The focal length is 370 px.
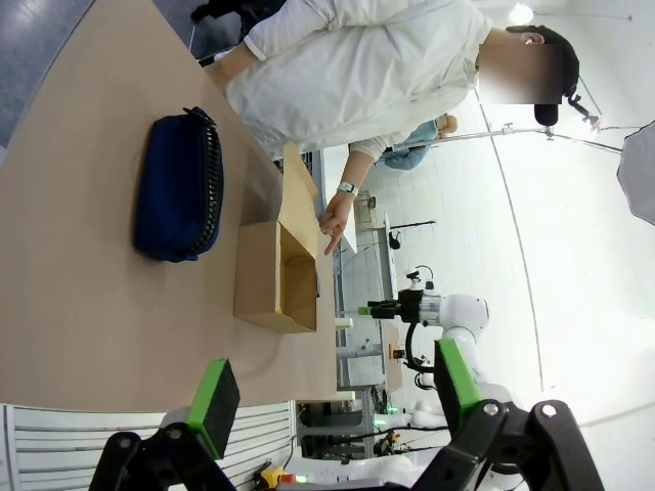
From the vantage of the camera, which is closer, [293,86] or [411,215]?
[293,86]

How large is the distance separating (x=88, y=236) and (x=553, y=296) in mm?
4439

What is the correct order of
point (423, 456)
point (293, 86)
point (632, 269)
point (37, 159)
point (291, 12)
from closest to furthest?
point (37, 159)
point (291, 12)
point (293, 86)
point (423, 456)
point (632, 269)

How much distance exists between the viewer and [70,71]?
1.053 ft

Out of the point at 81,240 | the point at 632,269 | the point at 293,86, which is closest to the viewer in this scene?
the point at 81,240

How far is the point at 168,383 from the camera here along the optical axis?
17.92 inches

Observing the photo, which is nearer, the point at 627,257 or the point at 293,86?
the point at 293,86

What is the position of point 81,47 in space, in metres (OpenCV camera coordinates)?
(-0.303, -0.250, 0.334)

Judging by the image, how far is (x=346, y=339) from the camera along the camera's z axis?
13.466ft

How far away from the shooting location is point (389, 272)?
10.990ft

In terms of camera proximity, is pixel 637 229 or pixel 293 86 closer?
pixel 293 86

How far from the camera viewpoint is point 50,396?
0.271 metres

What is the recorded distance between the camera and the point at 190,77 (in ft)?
1.919

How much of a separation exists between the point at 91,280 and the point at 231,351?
1.077 feet

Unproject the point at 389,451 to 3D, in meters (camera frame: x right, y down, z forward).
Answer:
(0.468, 1.535, 2.539)

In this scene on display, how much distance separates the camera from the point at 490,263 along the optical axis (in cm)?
407.2

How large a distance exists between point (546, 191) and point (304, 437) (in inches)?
153.46

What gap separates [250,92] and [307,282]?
48.0 centimetres

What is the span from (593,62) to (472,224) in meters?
3.053

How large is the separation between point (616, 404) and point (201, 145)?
466.5cm

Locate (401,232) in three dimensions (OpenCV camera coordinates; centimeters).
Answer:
(90.0, -23.0, 449.2)

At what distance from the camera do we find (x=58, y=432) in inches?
14.40

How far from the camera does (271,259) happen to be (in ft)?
2.233
